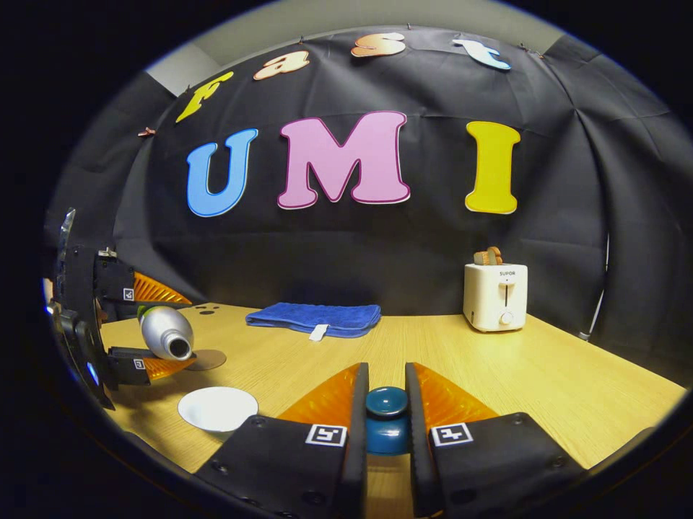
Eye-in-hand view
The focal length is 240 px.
Input: Quick one: depth of the blue cloth at 316,318?
Options: 126.0 cm | 61.2 cm
Output: 61.2 cm
Input: What's the depth to the round coaster at 207,360?
Options: 24.1 cm | 17.1 cm | 33.9 cm | 47.6 cm
Output: 33.9 cm
Input: is the teacup lid at 386,422 more distant from the lens than the spot at pixel 250,187
Options: No | Yes
Output: No
Input: What's the depth of the spot at pixel 376,422 in this frame?
Options: 2.0 cm | 16.2 cm | 4.0 cm | 8.1 cm
Output: 8.1 cm
Input: For this image, determine the depth of the spot at pixel 381,145.
Options: 13.7 cm | 28.0 cm | 57.3 cm | 117.3 cm
Output: 57.3 cm
